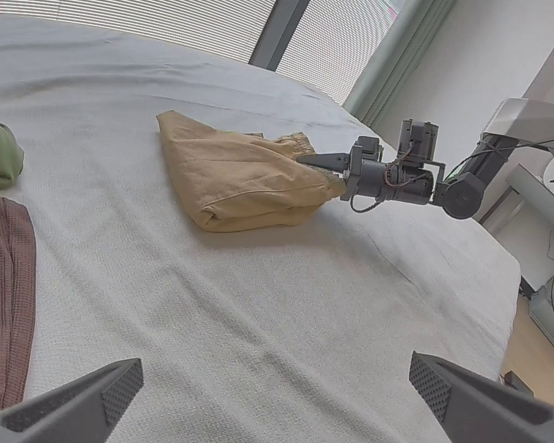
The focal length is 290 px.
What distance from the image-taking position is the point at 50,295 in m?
0.192

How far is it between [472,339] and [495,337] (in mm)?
114

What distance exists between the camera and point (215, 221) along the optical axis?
0.319 meters

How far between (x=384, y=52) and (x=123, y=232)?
195.1 centimetres

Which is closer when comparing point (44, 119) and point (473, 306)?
point (44, 119)

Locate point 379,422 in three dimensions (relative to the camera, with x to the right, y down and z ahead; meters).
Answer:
(0.103, 0.200, 0.240)

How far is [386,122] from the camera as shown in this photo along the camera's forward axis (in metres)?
2.069

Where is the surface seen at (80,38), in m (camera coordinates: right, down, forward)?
(-0.570, -0.533, 0.633)

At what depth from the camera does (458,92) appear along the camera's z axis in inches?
66.47

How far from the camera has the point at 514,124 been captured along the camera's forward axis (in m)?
0.346

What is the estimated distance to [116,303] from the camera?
0.219 metres

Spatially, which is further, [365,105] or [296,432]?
[365,105]

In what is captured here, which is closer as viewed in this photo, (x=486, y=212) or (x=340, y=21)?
(x=340, y=21)

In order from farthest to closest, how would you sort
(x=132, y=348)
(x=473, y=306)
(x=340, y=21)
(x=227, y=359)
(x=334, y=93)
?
(x=334, y=93), (x=340, y=21), (x=473, y=306), (x=227, y=359), (x=132, y=348)

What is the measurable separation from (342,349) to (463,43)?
2261mm

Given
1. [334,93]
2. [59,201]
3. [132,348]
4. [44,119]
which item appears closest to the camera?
[132,348]

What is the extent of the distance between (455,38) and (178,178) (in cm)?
225.1

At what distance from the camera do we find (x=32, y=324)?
6.55 inches

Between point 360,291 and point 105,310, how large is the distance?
1.021 feet

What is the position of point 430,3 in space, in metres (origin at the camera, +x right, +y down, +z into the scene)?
(1.016, -1.424, 1.448)

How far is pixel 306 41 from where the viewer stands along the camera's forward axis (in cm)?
142.7

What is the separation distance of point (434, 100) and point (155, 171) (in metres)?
2.102

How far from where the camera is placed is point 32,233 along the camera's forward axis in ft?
0.695
